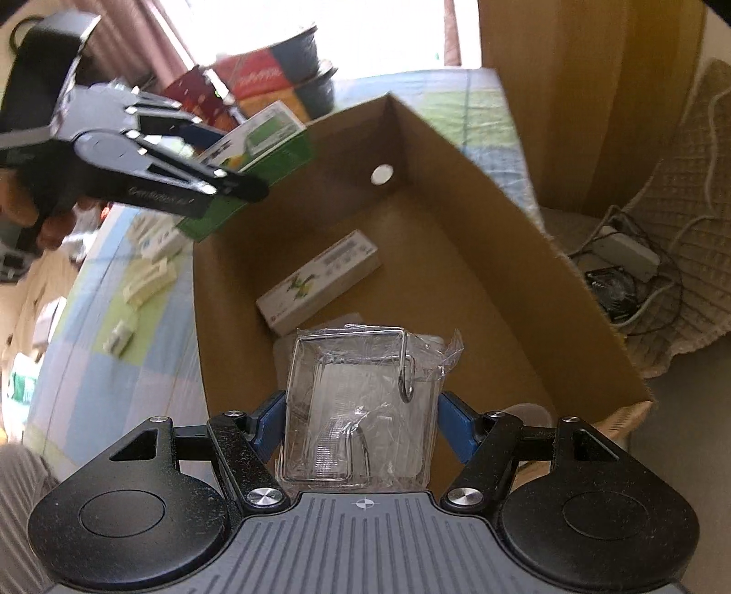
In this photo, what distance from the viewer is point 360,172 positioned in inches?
13.91

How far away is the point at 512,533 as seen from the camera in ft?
0.147

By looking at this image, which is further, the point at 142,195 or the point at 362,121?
the point at 362,121

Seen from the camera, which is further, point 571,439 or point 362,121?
point 362,121

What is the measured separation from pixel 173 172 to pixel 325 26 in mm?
1695

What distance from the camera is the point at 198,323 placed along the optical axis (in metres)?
0.202

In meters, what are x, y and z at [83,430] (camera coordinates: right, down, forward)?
(-0.394, 0.158, 0.343)

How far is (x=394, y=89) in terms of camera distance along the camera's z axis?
51.8 centimetres

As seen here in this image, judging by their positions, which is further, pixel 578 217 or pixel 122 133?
pixel 578 217

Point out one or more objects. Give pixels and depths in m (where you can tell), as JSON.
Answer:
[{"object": "clear plastic packet", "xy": [361, 411]}, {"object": "long pale carton", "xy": [320, 281], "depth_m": 0.323}, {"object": "cardboard box", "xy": [503, 220], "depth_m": 0.211}, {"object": "medicine box", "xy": [270, 151], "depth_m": 0.208}]

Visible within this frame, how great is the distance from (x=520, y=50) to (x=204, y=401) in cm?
76.7

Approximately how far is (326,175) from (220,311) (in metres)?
0.189

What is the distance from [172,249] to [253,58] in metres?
0.309

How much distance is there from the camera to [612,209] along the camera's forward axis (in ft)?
2.070

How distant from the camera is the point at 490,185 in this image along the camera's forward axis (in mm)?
204

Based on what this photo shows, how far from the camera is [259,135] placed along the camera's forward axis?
216mm

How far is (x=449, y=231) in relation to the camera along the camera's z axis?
333 mm

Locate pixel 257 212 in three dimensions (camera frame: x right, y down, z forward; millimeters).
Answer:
(-114, -115, 348)
